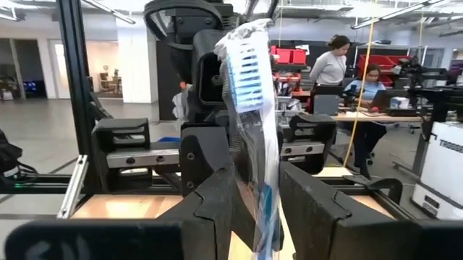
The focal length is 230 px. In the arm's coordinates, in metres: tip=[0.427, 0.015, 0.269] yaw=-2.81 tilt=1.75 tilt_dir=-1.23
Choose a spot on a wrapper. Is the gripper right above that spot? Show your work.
Wrapper: at (255, 130)
Where the gripper would land: (255, 170)
Error right in the picture: about -0.001 m
Error up in the picture: about -0.003 m
Picture right, in the arm's axes = (cos(yaw), sin(yaw)) = (cos(-2.81), sin(-2.81)) = (-0.946, -0.326)
Picture up, in the arm's axes = (-sin(yaw), cos(yaw)) = (0.326, -0.946)
Move = error right * picture right + error up * picture up = -0.001 * (-0.946, -0.326) + (-0.003) * (0.326, -0.946) = (0.000, 0.003) m
Goal = tip + move = (0.427, 0.015) + (0.000, 0.003) = (0.427, 0.018) m
Length of the move = sqrt(0.000^2 + 0.003^2) = 0.003 m
Lined up (within 0.02 m)? 0.003 < 0.02, so yes
